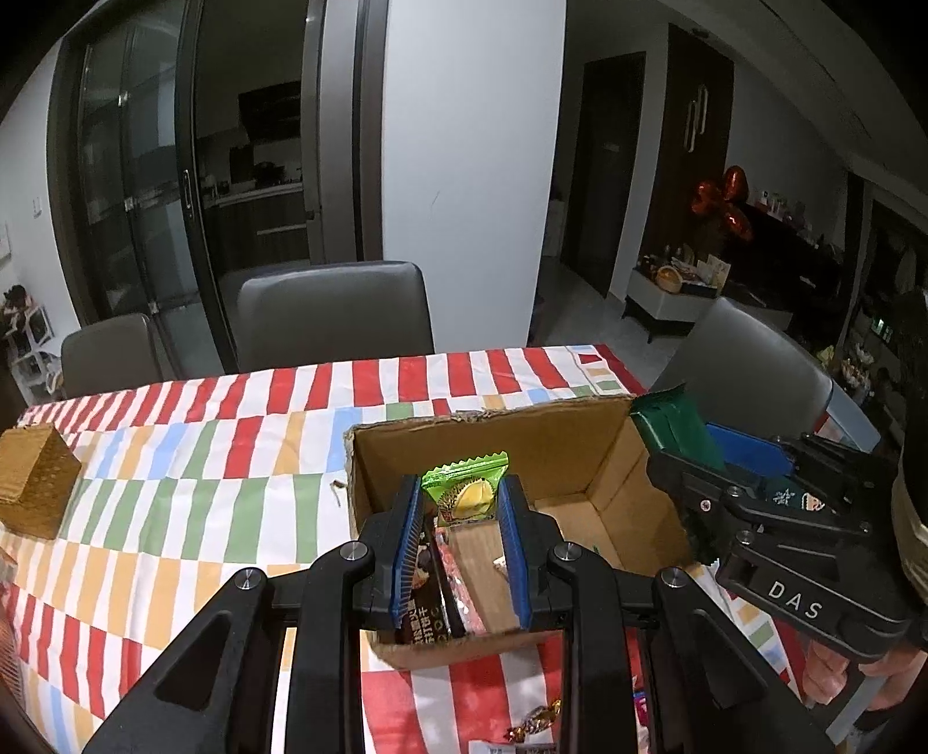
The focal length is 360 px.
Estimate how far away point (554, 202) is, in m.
2.946
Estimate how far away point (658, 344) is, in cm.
215.4
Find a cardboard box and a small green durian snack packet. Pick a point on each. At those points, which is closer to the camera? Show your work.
Cardboard box: pixel (578, 456), depth ≈ 31.0 cm
Small green durian snack packet: pixel (462, 488), depth ≈ 12.2 cm
Compare the depths: 12.2 < 31.0
Closer: small green durian snack packet
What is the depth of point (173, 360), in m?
1.323
